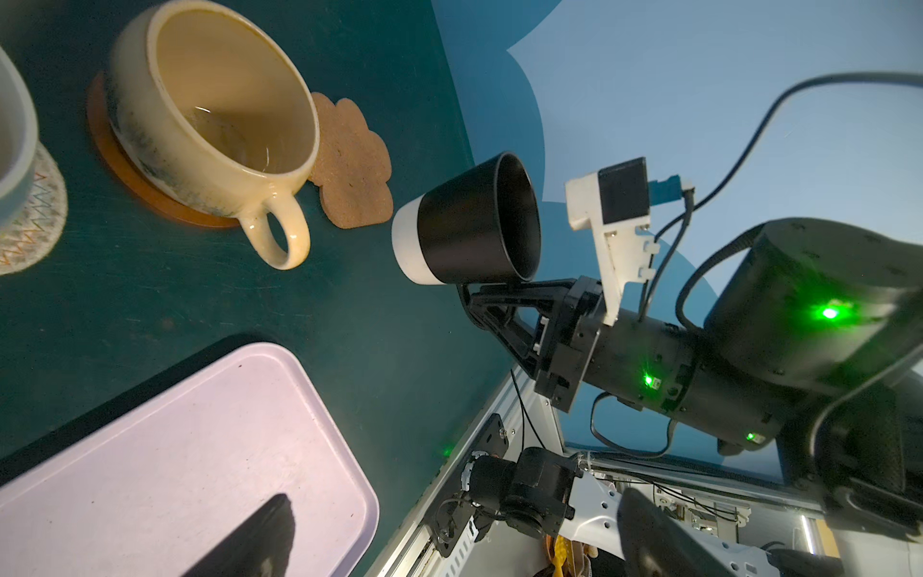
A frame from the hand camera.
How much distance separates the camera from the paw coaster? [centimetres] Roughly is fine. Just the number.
34
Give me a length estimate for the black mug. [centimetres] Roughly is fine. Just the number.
13
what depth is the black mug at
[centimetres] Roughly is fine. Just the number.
23
